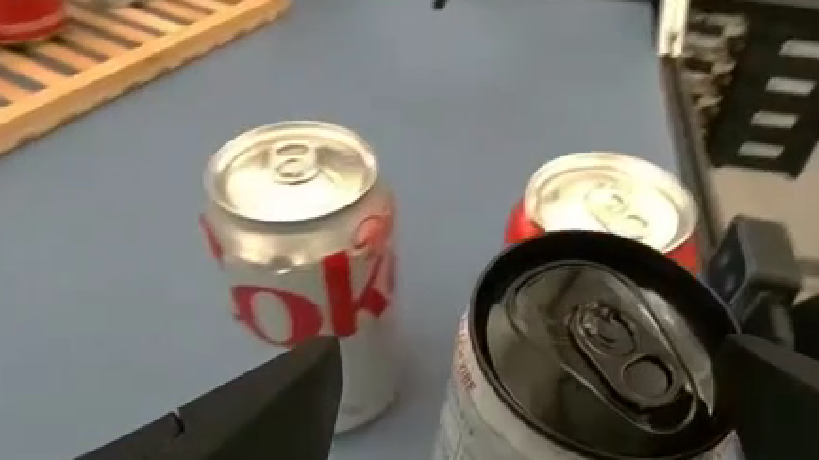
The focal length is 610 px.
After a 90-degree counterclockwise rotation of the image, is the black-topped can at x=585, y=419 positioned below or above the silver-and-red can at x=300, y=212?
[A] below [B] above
[B]
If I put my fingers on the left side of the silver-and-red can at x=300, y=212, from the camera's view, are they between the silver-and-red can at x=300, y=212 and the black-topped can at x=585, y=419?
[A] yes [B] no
[B]
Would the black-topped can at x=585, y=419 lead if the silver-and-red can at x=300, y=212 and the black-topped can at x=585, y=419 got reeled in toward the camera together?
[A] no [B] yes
[B]
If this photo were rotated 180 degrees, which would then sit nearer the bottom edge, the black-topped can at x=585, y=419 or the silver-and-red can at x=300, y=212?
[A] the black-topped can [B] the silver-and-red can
[B]
